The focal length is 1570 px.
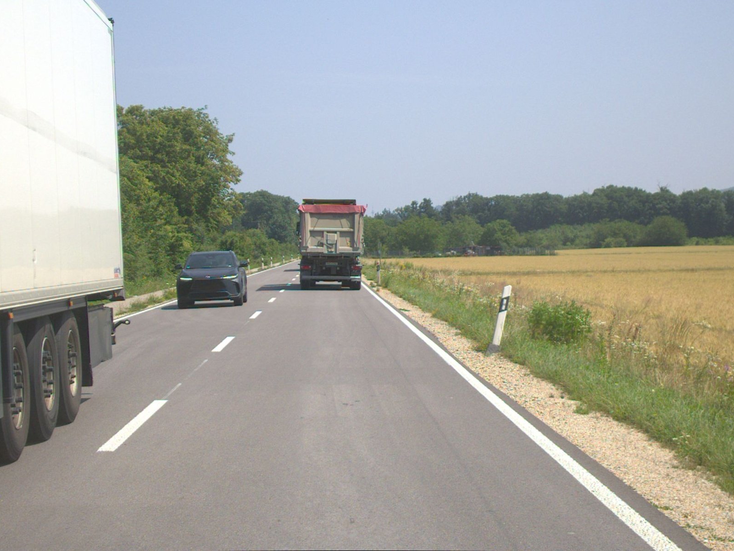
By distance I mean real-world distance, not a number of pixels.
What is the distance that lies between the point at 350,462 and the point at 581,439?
2.56 meters

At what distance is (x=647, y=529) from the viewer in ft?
28.7

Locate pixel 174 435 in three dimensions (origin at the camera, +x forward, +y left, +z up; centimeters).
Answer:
(1305, 160, -132)

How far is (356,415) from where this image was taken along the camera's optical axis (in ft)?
48.0

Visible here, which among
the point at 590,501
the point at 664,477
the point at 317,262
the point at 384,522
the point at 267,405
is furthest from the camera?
the point at 317,262

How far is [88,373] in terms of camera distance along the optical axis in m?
14.1

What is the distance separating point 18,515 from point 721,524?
4.10 metres

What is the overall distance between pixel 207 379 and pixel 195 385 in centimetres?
66

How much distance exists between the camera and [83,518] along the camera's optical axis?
9.03 metres

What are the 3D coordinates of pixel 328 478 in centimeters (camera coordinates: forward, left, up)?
(1073, 27, -137)

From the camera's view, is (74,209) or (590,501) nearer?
(590,501)

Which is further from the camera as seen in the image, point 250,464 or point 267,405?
point 267,405

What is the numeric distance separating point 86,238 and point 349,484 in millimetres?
4243

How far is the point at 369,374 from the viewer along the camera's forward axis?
63.8 feet

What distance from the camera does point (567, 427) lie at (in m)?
14.2

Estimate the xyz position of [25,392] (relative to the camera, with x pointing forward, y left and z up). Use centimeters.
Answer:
(1109, 241, -82)

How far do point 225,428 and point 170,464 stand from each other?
7.66 feet

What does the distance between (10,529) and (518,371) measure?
1263 centimetres

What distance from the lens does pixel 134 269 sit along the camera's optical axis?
16760 millimetres

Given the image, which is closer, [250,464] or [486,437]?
[250,464]

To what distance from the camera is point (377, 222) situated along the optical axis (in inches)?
2437

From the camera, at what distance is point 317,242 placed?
61.2 m

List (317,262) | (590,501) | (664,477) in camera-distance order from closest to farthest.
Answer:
(590,501), (664,477), (317,262)
